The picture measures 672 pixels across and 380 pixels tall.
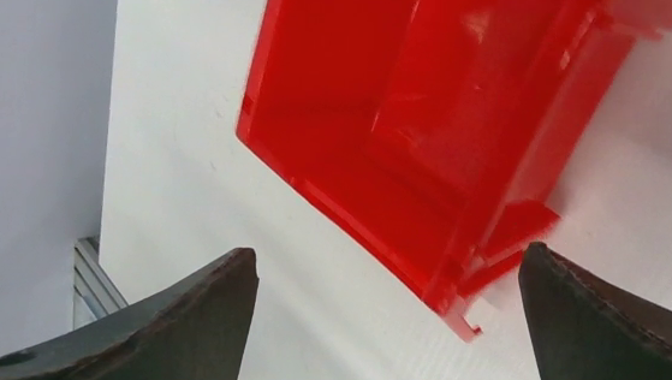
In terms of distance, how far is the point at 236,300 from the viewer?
0.432 ft

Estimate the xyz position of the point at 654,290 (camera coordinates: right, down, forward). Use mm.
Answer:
(123, 39, 188)

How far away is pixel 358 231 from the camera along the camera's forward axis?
0.238 m

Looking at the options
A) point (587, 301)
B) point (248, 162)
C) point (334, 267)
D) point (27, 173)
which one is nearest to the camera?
point (587, 301)

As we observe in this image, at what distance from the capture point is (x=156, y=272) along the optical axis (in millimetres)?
494

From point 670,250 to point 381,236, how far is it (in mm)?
115

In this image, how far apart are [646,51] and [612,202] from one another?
0.058 metres

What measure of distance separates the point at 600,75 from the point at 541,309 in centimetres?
9.9

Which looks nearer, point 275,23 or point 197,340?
point 197,340

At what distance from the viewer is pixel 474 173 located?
0.766 ft

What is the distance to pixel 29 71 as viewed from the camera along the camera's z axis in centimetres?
49.6

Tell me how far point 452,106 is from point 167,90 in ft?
0.887

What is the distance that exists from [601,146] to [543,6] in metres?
0.060

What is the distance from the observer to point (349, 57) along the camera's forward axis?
0.763 feet

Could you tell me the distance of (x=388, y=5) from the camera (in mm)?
229

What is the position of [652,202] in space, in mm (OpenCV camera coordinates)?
(120, 5, 184)

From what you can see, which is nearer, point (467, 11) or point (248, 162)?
point (467, 11)

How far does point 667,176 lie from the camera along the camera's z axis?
0.179 meters

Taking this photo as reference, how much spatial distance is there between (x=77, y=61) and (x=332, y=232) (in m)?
0.342

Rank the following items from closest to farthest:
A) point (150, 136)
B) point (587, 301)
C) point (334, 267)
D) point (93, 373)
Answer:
point (93, 373)
point (587, 301)
point (334, 267)
point (150, 136)

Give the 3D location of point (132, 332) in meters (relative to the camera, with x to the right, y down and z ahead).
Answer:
(-0.033, 0.023, 0.088)

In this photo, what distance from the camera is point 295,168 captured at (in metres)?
0.249
